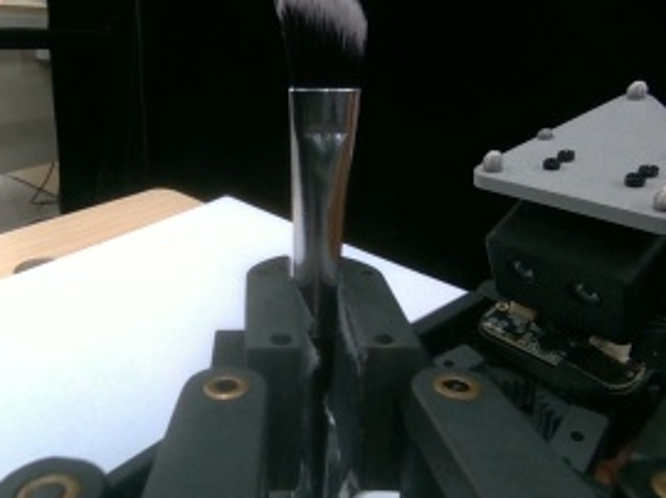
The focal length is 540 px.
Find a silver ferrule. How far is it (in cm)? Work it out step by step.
Position in the image: (321, 107)
Opposite edges: (324, 89), (324, 334)
Span in the image = 334 - 89 = 245 px
Real span ≈ 4.1 cm
Distance from the camera = focal length * real span / span in the image = 540 * 4.1 / 245 = 9.0 cm
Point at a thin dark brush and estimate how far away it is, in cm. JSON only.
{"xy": [319, 6], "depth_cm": 8.1}
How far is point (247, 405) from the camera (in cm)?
6.7
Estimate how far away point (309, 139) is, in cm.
8.5
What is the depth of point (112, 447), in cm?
29.8
